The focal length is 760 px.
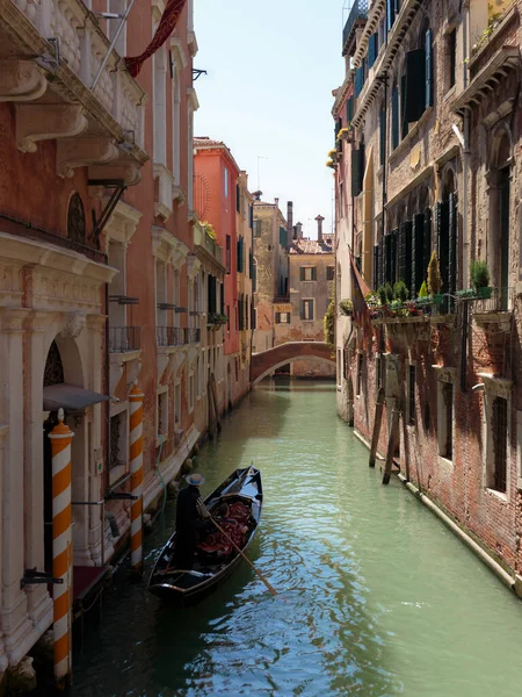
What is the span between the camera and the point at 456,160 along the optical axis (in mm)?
10484

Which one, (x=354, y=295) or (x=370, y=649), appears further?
(x=354, y=295)

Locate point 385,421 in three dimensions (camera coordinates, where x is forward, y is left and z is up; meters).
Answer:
(16.14, -2.64, -1.53)

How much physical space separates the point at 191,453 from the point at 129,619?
28.8 feet

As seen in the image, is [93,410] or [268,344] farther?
[268,344]

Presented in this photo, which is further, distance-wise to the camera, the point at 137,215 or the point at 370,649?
the point at 137,215

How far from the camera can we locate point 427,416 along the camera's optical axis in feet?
40.3

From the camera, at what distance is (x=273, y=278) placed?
140 ft

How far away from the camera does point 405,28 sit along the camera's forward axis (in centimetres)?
1340

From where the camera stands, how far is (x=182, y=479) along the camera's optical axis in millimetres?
14000

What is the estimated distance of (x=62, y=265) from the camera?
6.45 m

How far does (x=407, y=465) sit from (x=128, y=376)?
19.5 ft

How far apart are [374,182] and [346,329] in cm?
618

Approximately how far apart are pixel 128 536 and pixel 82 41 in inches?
230

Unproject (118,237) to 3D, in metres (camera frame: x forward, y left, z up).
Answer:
(9.38, 1.75, 1.36)

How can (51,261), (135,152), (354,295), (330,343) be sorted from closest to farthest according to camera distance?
(51,261) → (135,152) → (354,295) → (330,343)

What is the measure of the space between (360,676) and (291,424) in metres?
16.4

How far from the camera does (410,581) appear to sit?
877 centimetres

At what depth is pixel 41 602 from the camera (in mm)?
6125

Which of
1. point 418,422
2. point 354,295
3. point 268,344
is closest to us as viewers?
point 418,422

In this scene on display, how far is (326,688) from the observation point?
628cm

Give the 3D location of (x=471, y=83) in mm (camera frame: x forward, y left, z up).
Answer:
(8828, -2438, 3069)

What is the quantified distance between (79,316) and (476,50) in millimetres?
5868
